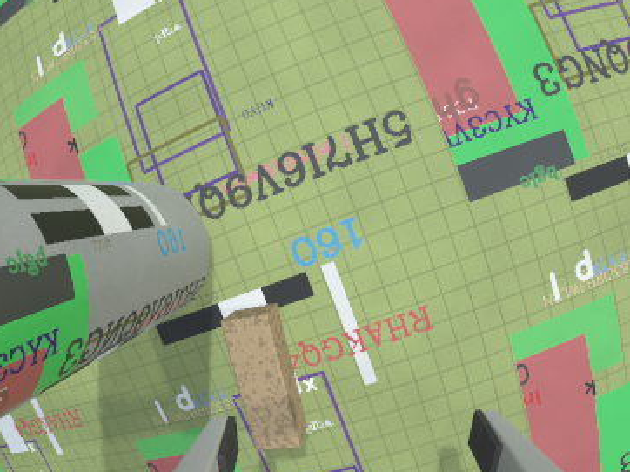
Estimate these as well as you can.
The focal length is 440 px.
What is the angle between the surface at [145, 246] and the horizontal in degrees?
90
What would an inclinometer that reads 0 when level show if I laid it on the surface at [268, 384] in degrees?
0
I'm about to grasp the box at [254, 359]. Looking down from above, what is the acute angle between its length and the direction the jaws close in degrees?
78
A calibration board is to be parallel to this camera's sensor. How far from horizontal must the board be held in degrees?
9
